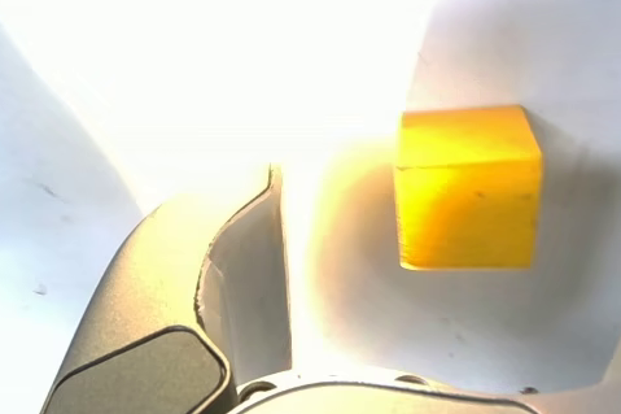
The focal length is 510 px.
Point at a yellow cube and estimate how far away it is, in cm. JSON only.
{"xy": [469, 169], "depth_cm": 14.1}
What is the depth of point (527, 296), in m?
0.212
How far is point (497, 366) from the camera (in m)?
0.238
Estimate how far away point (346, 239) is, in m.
0.218
